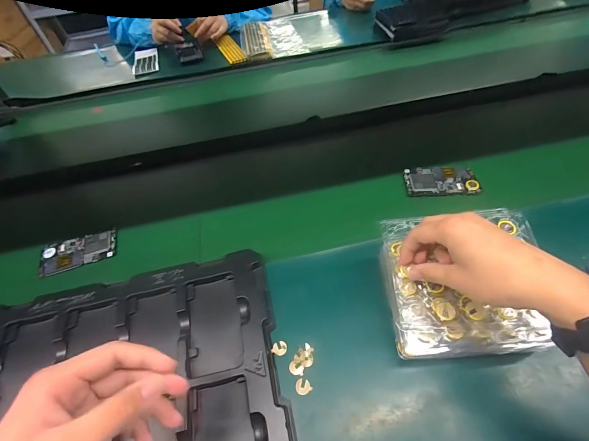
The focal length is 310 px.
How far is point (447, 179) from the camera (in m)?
0.559
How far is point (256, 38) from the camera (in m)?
0.955
